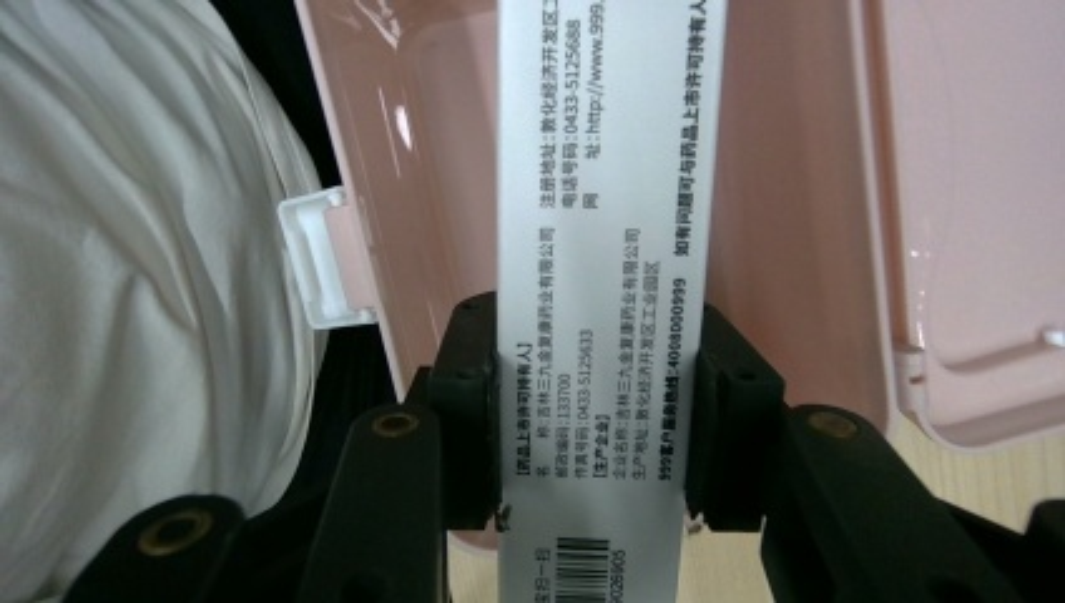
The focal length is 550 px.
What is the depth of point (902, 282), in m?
0.179
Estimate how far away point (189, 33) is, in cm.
30.3
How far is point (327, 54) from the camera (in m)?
0.160
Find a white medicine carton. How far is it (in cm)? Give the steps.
Pixel: (591, 189)
Edges: (498, 301), (702, 301)
Size in the image = 702 - 498 = 204 px
True size ≈ 3.0 cm
Depth = focal length · true size / size in the image = 550 · 3.0 / 204 = 8.1 cm
